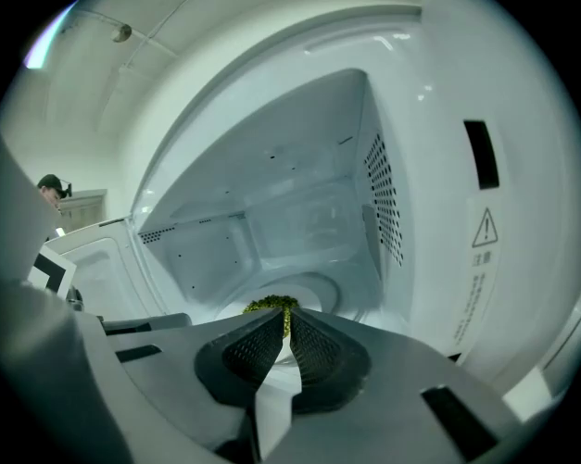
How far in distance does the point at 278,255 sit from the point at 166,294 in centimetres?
27.0

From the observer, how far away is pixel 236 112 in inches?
1.81

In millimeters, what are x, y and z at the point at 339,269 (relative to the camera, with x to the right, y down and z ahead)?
(99, 75, 270)

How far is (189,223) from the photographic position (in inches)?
8.96

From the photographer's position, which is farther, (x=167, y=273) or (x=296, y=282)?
(x=296, y=282)

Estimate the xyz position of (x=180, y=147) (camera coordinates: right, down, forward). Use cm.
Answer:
(-6.5, -5.1, 6.3)

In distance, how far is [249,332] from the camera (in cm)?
6.6

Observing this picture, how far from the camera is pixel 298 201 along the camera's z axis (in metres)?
0.32

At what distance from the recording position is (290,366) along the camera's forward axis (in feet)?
0.33

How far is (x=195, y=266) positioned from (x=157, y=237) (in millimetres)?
95

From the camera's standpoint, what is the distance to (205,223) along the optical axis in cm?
26.3

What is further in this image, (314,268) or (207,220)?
(314,268)

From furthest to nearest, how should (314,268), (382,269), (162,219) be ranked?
(314,268) → (162,219) → (382,269)

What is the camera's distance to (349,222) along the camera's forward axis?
0.28m

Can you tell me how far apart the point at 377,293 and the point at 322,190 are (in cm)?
21.9

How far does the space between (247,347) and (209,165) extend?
0.11 meters

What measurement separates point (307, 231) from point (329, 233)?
5.2 centimetres

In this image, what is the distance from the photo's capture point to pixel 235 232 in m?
0.35

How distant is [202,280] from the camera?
0.802 ft

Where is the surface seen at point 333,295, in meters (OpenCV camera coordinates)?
(0.065, 0.096, 0.196)

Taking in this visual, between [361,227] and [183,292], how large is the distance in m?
0.36

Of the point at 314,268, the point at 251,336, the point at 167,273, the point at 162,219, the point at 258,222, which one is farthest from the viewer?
the point at 258,222
